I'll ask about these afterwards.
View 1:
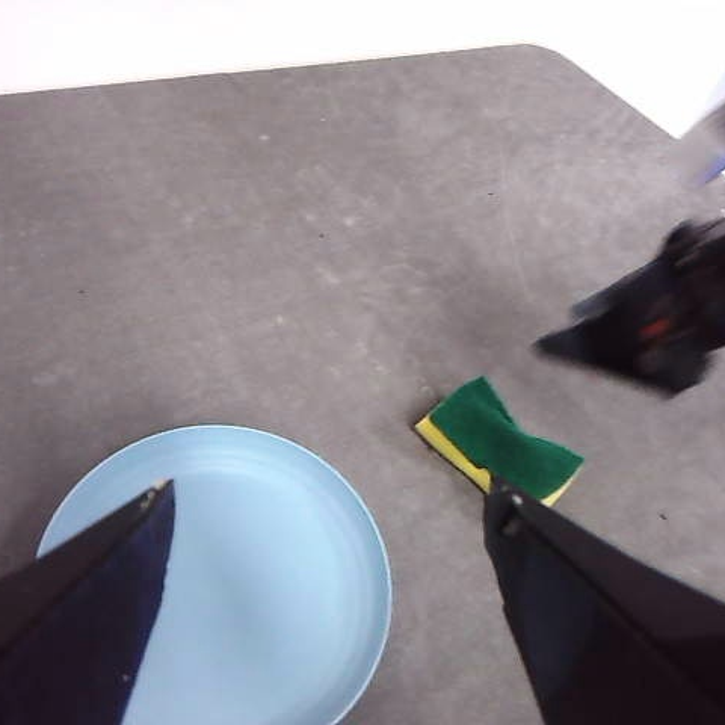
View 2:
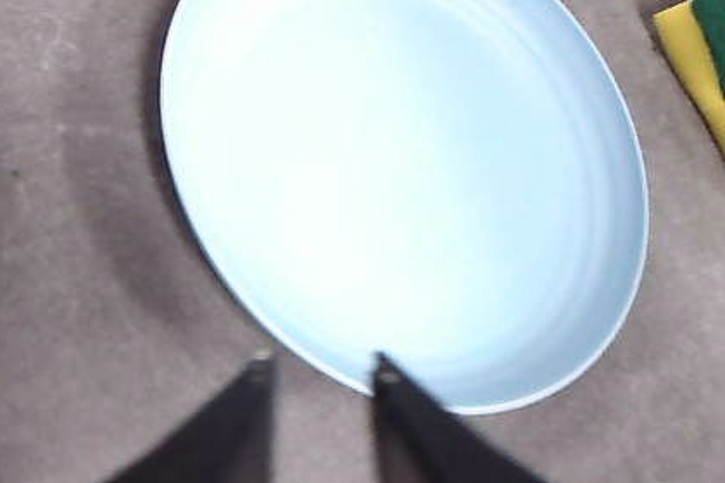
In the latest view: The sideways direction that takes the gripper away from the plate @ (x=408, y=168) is left.
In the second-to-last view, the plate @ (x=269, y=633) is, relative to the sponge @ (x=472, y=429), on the left.
